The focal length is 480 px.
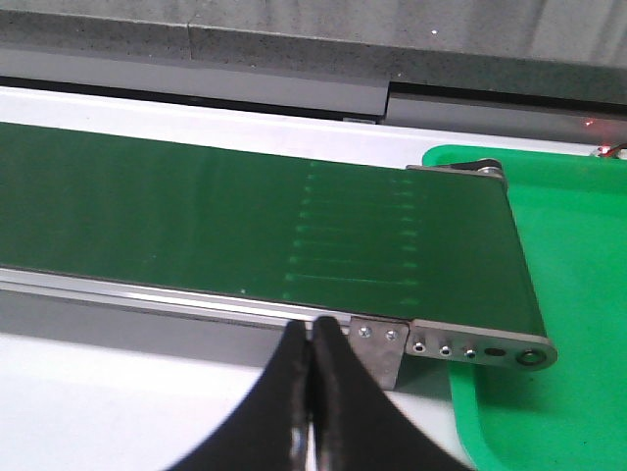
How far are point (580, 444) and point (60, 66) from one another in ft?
2.038

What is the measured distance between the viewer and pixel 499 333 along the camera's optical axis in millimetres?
266

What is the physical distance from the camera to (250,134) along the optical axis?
1.750 feet

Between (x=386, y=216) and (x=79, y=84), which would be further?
(x=79, y=84)

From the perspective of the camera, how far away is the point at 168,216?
32.7 cm

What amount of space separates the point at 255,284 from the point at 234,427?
0.714 feet

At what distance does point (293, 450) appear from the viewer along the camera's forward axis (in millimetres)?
65

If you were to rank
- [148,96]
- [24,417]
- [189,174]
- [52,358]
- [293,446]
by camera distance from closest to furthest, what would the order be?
1. [293,446]
2. [24,417]
3. [52,358]
4. [189,174]
5. [148,96]

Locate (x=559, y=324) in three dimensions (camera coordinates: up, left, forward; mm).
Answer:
(-73, -183, 357)

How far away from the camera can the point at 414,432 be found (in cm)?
7.0

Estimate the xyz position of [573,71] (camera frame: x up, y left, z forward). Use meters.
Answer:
(0.153, -0.263, 0.487)

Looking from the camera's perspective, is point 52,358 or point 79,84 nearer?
point 52,358

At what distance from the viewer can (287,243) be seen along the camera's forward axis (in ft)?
1.029

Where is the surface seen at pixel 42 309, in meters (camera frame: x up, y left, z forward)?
(-0.059, 0.184, 0.334)

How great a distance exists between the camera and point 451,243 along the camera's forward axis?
0.320 m

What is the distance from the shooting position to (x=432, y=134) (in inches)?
21.63

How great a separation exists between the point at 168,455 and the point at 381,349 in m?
0.136

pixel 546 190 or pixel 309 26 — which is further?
pixel 309 26

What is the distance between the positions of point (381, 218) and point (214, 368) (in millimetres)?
152

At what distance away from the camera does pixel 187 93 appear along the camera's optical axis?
573mm

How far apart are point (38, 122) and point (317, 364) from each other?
0.551m

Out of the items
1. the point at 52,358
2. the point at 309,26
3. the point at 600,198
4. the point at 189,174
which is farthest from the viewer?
the point at 309,26

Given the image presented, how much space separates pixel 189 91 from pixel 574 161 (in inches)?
16.53
